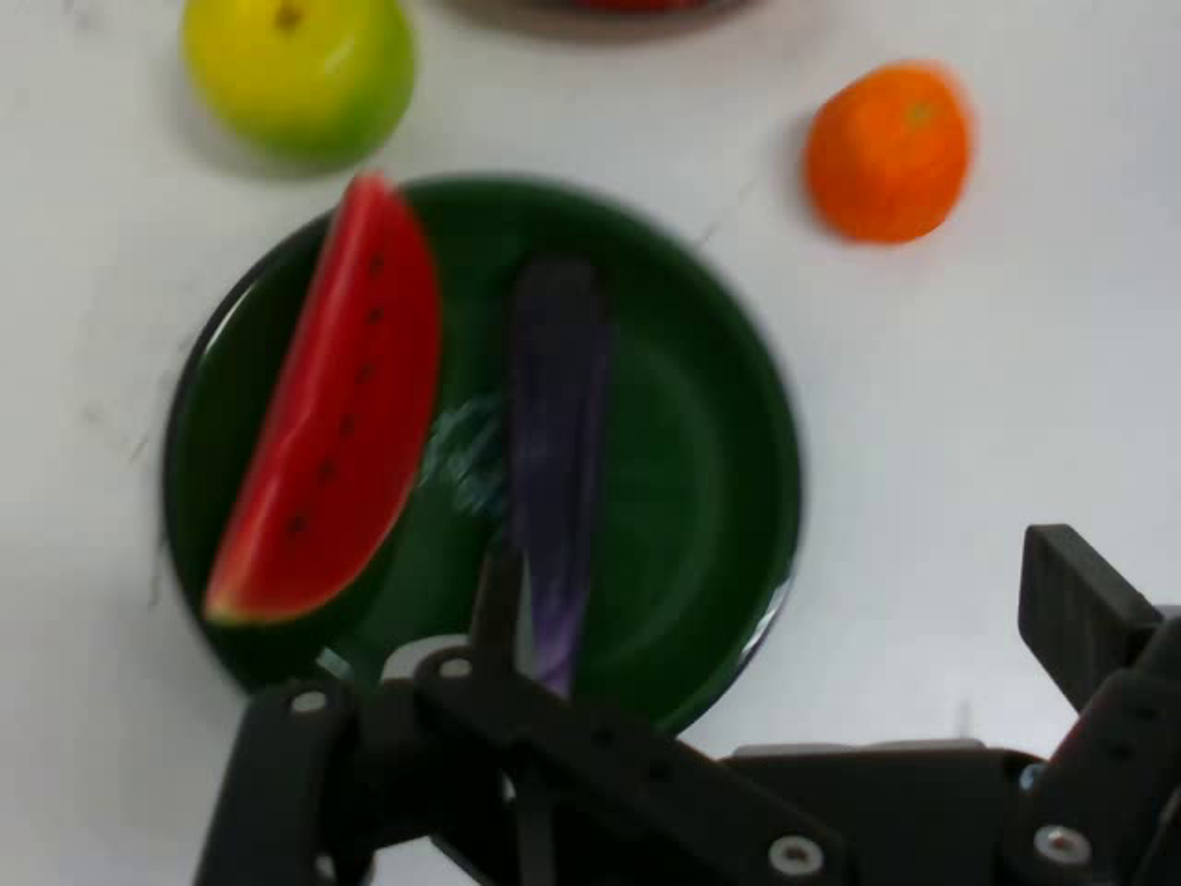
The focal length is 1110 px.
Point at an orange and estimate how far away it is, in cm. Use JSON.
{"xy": [888, 152], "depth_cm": 39.2}
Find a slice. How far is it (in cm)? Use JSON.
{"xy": [344, 416], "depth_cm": 34.5}
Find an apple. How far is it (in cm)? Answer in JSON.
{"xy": [301, 71], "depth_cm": 37.3}
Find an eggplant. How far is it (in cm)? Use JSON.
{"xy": [558, 462], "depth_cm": 37.9}
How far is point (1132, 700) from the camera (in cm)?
11.6
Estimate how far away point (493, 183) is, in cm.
40.3
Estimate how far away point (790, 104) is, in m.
0.441
